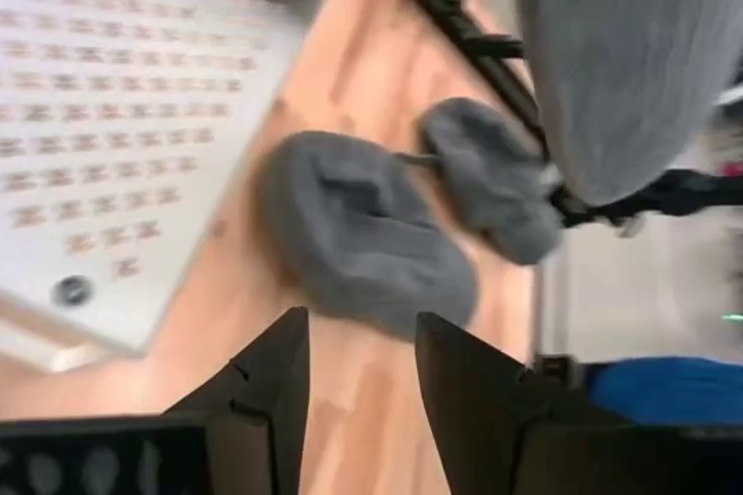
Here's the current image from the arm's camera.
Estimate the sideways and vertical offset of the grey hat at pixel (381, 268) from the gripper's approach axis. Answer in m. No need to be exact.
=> You'd move 0.03 meters right and 0.09 meters down.
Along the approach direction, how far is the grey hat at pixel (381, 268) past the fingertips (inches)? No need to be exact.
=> It's 10 inches.
